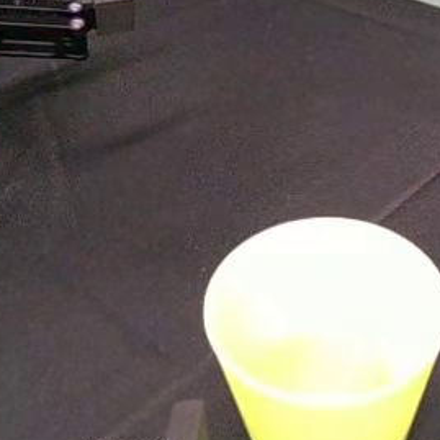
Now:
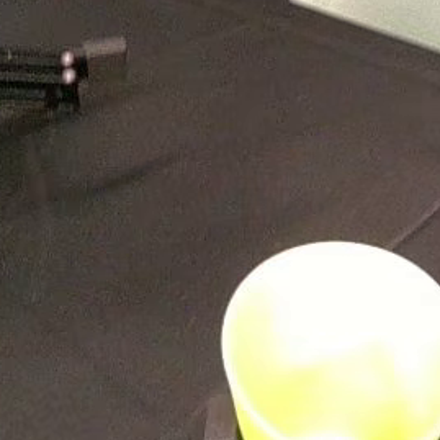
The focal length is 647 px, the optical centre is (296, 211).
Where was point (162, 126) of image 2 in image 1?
[173, 86]
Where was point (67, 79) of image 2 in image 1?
[75, 25]
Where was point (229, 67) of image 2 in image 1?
[240, 29]
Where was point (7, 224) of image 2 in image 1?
[19, 181]
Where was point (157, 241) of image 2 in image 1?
[168, 195]
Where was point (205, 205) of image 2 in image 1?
[216, 160]
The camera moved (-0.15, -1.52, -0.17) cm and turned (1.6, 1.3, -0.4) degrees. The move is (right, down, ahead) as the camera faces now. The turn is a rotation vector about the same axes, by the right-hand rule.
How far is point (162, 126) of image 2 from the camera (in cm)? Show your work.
Match in image 1: (173, 86)
Lens distortion: small
Without the rotation = (173, 86) rotated by (-1.6, -1.3, 0.4) degrees = (159, 103)
Shift in y = 103 − 126 = -23 px
Pixels from centre = 103 − 211 = -108 px
Depth = (focal length × move down − pixels from centre × move ahead) / shift = (647 × (-1.52) − (-108) × (-0.17)) / (-23) = (-983.44 − 18.36) / (-23) = -1001.8 / (-23) = 43.6 cm
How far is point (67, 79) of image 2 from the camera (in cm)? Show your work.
Match in image 1: (75, 25)
Lens distortion: small
Without the rotation = (75, 25) rotated by (-1.6, -1.3, 0.4) degrees = (61, 41)
Shift in y = 41 − 79 = -38 px
Pixels from centre = 41 − 211 = -170 px
Depth = (focal length × move down − pixels from centre × move ahead) / shift = (647 × (-1.52) − (-170) × (-0.17)) / (-38) = (-983.44 − 28.9) / (-38) = -1012.34 / (-38) = 26.6 cm
